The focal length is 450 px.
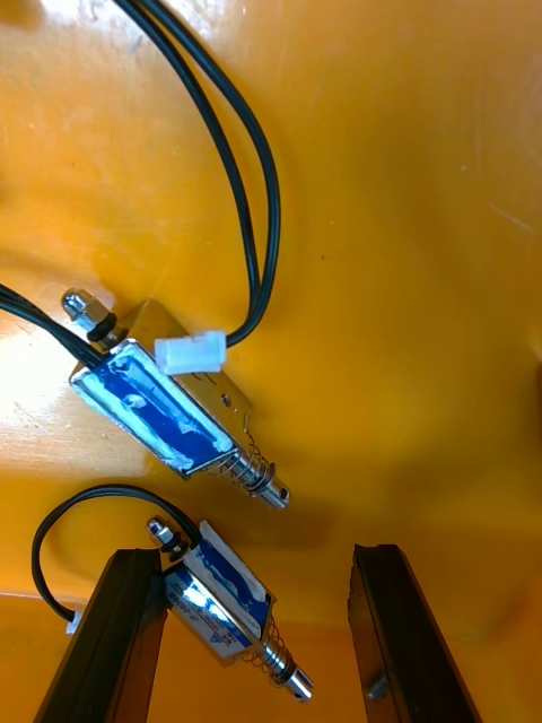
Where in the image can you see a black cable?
(274,215)

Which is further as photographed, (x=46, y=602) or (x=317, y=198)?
(x=46, y=602)

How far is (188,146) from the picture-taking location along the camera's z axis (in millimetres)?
64

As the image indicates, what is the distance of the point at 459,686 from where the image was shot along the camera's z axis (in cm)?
6.7

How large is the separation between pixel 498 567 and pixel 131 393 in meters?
0.113

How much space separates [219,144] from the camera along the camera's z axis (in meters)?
0.060

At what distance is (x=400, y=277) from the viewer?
0.075m

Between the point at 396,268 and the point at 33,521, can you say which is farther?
the point at 33,521

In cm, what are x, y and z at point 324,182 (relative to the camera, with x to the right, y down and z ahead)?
(1.0, -2.5, 6.7)

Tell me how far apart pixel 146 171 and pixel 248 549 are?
9.6cm

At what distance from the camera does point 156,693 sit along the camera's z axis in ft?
0.390

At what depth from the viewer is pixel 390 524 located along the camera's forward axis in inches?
4.38

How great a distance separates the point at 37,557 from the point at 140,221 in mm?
96

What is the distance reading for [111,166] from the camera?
0.217 ft

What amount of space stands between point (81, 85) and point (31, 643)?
0.459 ft

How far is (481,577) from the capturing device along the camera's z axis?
124 millimetres

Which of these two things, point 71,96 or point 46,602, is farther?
point 46,602

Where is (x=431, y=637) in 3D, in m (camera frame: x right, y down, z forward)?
(0.029, 0.049, 0.075)
